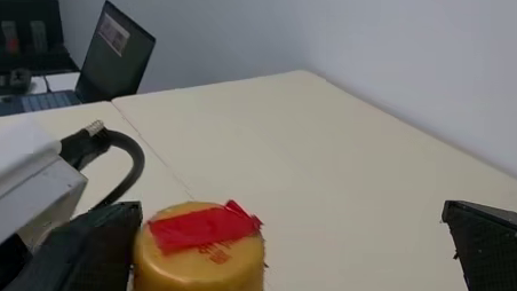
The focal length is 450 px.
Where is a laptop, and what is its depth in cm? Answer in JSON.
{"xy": [121, 46], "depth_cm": 89.0}
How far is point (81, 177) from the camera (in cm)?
13.6
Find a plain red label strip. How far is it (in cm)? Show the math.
Pixel: (211, 226)
Edges: (156, 240), (252, 215)
Span in the image = √((252 − 156)² + (240 − 215)²) = 99 px
Real span ≈ 2.2 cm
Distance from the camera = focal length × real span / span in the image = 450 × 2.2 / 99 = 10.0 cm
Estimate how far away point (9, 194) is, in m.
0.118
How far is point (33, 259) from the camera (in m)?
0.069
